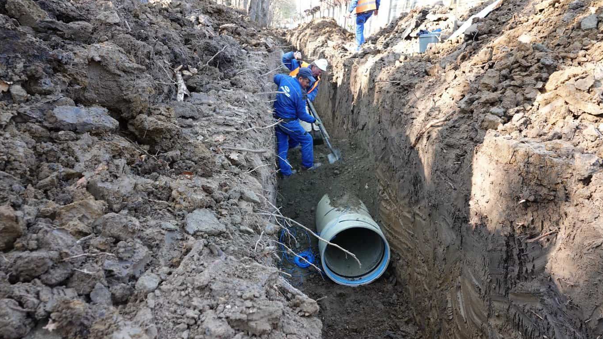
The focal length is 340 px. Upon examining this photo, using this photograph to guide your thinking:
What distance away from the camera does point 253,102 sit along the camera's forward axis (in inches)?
172

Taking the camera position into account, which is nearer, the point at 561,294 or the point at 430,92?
the point at 561,294

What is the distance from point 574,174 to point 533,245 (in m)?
0.52

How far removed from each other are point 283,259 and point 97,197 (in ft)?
9.14

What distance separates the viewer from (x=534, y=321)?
2165mm

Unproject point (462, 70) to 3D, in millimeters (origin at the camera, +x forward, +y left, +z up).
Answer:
(3829, -1812, 1113)

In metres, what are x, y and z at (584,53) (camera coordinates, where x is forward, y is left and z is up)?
(2.87, -2.40, 0.99)

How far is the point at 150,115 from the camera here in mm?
2689

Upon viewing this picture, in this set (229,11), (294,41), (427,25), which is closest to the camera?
(427,25)

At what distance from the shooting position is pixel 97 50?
2.55 meters

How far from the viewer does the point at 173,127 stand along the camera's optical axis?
2.65m

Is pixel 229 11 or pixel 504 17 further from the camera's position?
pixel 229 11

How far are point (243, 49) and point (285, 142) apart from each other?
8.67 feet

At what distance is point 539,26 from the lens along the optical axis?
353cm

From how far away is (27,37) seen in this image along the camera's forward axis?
219cm

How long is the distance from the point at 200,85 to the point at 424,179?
9.06 feet

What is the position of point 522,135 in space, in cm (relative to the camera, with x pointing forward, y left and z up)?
(261, -171, 26)

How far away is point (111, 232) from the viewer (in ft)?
5.57

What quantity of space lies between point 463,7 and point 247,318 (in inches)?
313

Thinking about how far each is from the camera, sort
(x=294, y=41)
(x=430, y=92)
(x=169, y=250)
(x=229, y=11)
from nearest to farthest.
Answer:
(x=169, y=250) < (x=430, y=92) < (x=229, y=11) < (x=294, y=41)

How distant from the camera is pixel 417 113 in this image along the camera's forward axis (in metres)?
4.00

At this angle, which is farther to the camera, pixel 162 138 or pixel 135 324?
pixel 162 138

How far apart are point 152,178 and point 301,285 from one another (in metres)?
2.47
